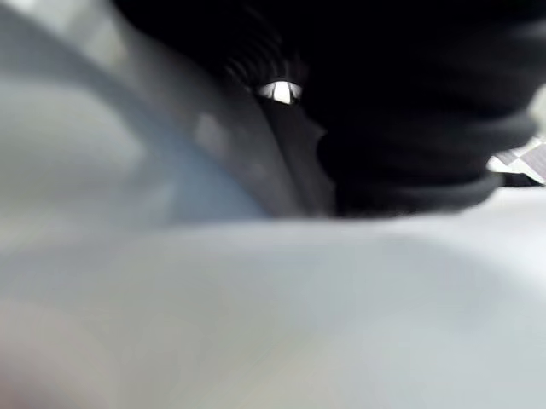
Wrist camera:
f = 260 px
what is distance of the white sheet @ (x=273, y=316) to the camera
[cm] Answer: 4 centimeters
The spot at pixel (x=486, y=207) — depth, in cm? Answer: 8 centimeters
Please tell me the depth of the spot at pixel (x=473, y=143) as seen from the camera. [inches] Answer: 3 inches
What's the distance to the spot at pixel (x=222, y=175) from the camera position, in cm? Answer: 7 centimeters
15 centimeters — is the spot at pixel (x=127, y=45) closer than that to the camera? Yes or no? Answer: yes
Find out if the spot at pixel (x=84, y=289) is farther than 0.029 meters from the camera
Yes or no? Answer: yes
